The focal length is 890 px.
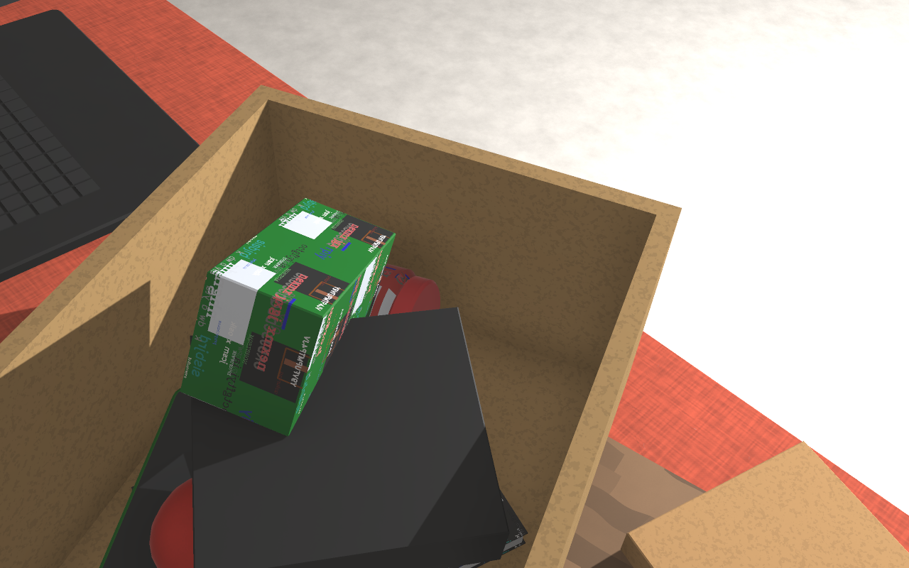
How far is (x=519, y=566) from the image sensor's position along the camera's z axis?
1.851 feet

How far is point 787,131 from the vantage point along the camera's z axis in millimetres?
2059

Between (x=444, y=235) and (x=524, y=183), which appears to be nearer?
(x=524, y=183)

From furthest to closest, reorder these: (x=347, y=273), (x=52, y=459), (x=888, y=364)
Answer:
(x=888, y=364) > (x=52, y=459) > (x=347, y=273)

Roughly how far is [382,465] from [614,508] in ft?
0.70

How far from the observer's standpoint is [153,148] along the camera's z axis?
0.81 metres

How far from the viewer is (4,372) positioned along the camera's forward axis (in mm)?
445

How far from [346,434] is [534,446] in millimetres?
203

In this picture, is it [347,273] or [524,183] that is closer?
[347,273]

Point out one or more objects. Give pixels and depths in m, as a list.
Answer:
- box [357,462]: 0.452 m

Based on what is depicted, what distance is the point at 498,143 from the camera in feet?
6.47

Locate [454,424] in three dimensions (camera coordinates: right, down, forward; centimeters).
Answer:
(0.0, 7.4, 46.9)

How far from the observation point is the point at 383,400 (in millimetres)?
474

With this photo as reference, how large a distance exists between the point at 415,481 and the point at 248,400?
9.5 centimetres

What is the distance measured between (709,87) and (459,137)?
656 mm

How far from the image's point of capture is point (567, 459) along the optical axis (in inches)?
16.73

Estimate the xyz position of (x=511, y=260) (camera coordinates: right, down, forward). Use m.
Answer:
(0.040, -0.016, 0.626)

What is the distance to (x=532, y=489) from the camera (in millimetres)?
602
